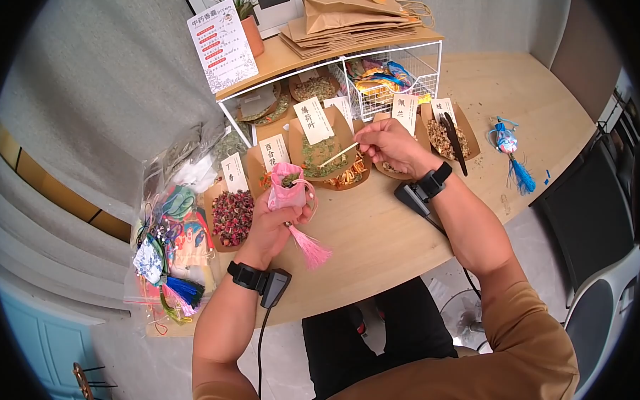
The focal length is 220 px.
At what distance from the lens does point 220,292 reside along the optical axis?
0.298 m

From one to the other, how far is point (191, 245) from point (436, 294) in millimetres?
1058

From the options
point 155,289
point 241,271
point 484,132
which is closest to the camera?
point 241,271

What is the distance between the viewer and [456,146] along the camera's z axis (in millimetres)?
376

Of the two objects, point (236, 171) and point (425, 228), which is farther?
point (236, 171)

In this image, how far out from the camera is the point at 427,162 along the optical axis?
11.71 inches

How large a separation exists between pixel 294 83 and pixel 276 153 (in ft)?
0.808

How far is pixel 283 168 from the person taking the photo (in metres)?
0.340

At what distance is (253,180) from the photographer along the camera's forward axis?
1.423 feet

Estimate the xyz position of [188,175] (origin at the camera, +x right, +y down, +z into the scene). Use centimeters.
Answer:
(-35.1, -6.2, 50.3)

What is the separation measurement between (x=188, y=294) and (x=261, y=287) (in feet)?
0.556

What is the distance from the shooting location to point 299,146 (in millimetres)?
433

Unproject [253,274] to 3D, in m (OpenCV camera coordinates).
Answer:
(-0.104, 0.117, 0.317)

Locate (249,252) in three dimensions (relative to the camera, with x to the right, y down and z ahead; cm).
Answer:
(-10.9, 8.3, 31.9)

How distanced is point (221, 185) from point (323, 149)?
23.9cm

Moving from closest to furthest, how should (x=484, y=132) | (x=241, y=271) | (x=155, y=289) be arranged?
(x=241, y=271) < (x=155, y=289) < (x=484, y=132)

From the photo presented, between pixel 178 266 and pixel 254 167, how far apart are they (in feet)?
0.902

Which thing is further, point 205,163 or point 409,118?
point 205,163

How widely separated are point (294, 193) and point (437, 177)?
0.716 feet

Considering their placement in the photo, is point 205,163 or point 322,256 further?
point 205,163

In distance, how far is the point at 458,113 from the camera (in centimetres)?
41.6

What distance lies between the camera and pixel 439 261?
1.093ft

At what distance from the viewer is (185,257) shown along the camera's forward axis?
1.253 ft
